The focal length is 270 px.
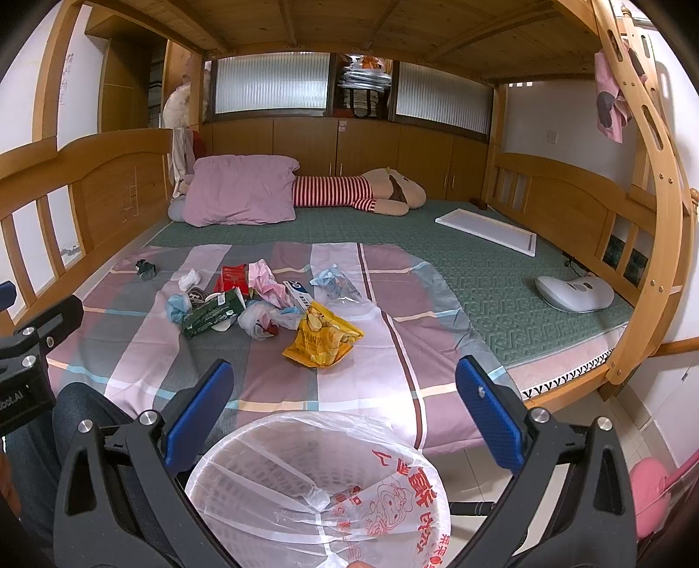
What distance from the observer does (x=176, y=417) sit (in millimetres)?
66

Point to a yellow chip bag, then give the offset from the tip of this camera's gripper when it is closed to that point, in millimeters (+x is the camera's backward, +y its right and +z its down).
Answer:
[320,340], offset (-309, -43, 56)

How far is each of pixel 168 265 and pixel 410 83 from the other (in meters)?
1.653

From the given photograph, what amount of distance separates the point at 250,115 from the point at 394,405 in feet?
5.537

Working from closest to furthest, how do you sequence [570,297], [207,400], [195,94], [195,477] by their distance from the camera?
1. [207,400]
2. [195,477]
3. [570,297]
4. [195,94]

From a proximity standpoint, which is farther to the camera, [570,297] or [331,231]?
[331,231]

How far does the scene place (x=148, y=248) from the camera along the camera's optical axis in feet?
2.571

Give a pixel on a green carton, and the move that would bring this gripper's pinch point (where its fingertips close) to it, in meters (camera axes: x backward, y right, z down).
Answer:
[212,315], offset (-0.323, -0.249, 0.021)

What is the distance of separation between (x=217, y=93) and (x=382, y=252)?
1491 millimetres

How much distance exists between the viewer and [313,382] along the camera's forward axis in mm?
403

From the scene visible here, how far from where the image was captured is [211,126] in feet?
4.173

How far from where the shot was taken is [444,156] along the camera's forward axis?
5.058ft

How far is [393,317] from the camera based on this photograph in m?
0.558

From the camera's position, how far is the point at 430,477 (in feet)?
0.714

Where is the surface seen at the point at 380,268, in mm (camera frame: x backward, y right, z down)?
(-745, 95, -42)

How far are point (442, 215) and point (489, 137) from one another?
0.872 meters

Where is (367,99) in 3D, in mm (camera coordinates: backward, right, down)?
(-1462, 139, -1207)

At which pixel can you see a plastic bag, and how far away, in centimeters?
(319,488), 35.8 centimeters

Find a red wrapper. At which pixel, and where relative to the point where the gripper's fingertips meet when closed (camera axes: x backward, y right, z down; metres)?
(231, 277), offset (-0.425, -0.254, -0.052)

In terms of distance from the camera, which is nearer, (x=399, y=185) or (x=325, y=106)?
(x=399, y=185)

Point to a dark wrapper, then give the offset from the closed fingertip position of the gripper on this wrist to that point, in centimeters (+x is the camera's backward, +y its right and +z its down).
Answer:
(145,269), offset (-46.6, -55.9, -7.6)

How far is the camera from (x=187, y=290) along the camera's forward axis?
1.916 feet

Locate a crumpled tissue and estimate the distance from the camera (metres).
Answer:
(189, 278), 0.579 metres
